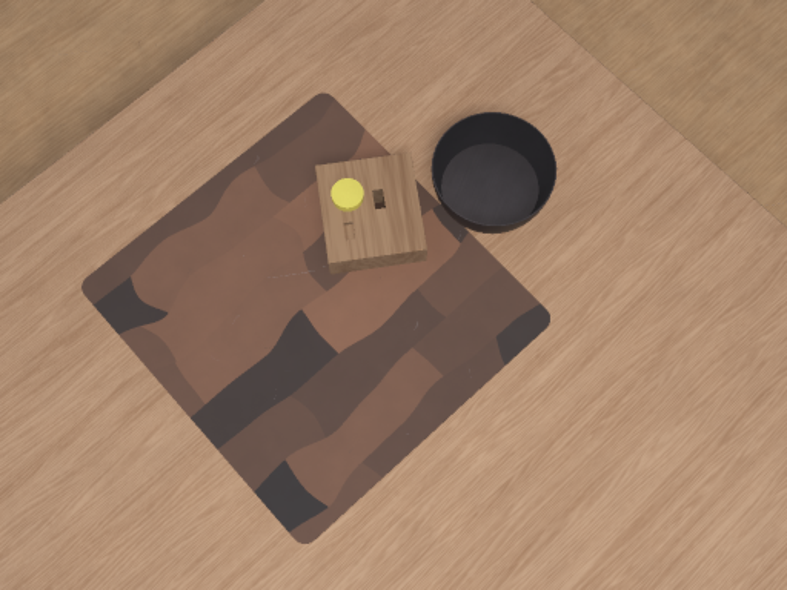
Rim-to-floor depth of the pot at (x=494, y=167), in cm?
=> 5.2cm.
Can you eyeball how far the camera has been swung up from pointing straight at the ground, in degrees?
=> 18°.
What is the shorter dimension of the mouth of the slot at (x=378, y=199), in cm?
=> 1.2cm.
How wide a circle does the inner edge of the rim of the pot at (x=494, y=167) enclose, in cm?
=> 13.4cm.
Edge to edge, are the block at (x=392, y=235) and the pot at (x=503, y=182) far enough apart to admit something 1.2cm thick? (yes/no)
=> Yes.
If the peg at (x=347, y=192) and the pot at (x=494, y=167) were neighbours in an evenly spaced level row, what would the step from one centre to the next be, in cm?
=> 16.2cm.
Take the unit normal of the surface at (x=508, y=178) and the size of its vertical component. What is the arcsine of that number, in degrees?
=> 90°.
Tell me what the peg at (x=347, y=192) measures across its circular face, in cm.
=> 3.5cm.
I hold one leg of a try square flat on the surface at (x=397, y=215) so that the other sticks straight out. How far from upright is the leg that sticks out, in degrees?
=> 0°.
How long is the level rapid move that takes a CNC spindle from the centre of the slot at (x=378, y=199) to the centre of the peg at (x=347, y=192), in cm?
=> 3.5cm.
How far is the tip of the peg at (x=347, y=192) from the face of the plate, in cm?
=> 1.0cm.
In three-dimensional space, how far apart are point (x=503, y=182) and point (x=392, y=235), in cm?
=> 15.2cm.
